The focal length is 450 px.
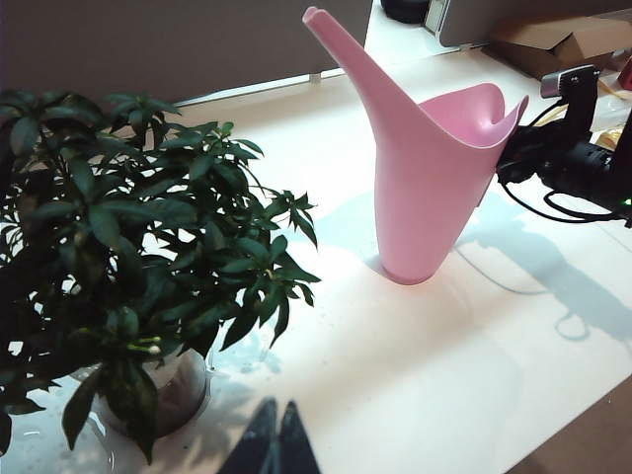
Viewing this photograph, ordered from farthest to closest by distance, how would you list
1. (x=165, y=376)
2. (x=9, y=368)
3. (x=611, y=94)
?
(x=611, y=94) → (x=165, y=376) → (x=9, y=368)

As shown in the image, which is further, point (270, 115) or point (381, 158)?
point (270, 115)

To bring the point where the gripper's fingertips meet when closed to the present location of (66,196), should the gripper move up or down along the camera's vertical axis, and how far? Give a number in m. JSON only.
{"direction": "up", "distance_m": 0.056}

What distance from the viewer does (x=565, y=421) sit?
1.561ft

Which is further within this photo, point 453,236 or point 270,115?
point 270,115

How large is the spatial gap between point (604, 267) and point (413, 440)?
395 millimetres

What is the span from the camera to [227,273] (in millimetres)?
213

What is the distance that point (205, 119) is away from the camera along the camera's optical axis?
2.524 feet

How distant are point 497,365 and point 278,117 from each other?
0.54 metres

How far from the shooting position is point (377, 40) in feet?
3.43

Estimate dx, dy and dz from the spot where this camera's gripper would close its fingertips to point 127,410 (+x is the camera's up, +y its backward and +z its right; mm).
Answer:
(-26, -73, -64)

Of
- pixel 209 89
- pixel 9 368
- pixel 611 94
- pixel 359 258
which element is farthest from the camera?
pixel 611 94

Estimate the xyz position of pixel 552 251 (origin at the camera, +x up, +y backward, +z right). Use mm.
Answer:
(-19, -644, 326)

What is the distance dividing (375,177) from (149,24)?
1.371ft

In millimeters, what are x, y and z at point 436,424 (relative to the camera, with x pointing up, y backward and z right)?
(-190, -460, 115)

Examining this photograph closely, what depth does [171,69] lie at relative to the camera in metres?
0.71

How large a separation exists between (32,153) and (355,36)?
767mm

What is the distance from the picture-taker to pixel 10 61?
58.7cm

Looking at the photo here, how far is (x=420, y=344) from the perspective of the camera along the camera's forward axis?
520 mm

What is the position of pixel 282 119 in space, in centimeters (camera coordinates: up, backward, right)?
(21.0, -79.4, -7.4)

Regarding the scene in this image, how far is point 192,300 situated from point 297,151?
1.829 feet

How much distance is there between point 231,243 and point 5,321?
110mm

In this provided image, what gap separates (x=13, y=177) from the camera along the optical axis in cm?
20.1

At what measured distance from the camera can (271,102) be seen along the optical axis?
0.83 meters

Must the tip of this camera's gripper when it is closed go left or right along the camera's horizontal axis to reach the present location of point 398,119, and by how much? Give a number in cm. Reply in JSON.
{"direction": "right", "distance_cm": 7.5}

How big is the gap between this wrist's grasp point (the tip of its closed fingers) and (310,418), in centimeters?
38.3

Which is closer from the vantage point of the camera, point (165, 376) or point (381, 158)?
point (165, 376)
